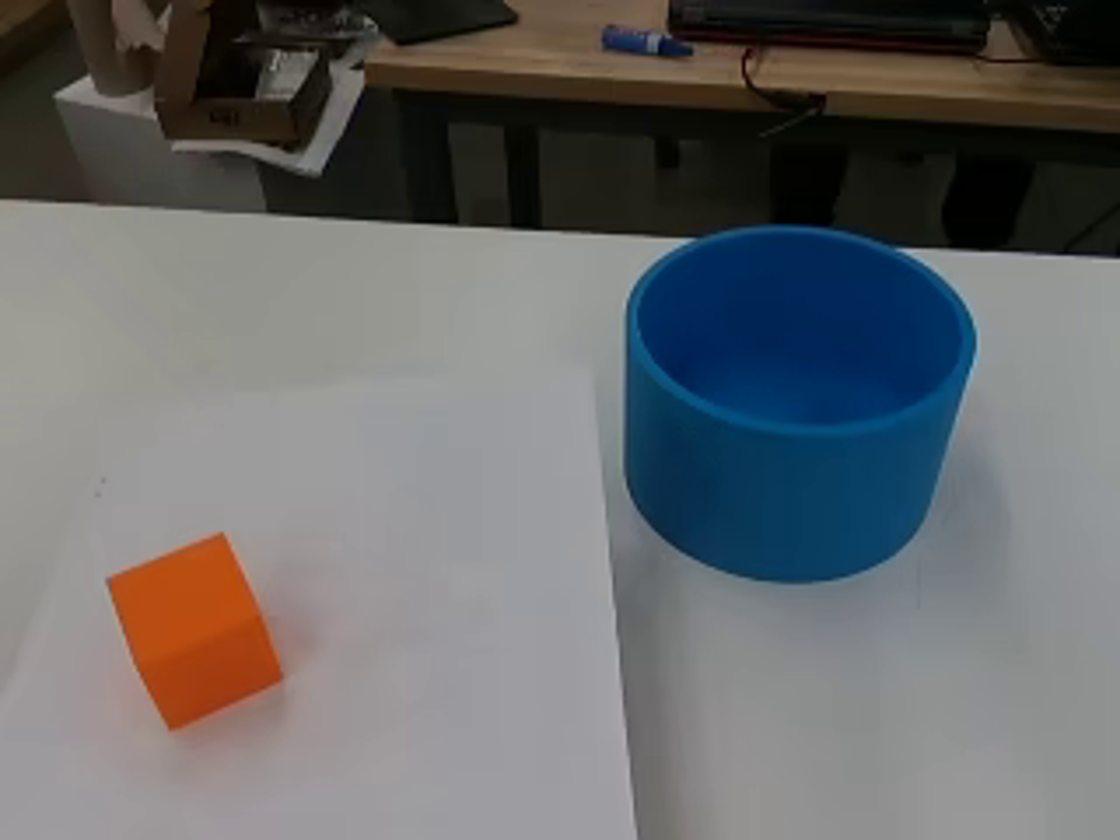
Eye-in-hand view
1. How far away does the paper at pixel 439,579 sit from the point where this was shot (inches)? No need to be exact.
about 16 inches
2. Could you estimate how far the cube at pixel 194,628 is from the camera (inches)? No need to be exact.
about 14 inches
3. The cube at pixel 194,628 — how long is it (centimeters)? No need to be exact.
about 6 centimeters
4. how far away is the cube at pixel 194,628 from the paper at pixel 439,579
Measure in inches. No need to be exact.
about 4 inches
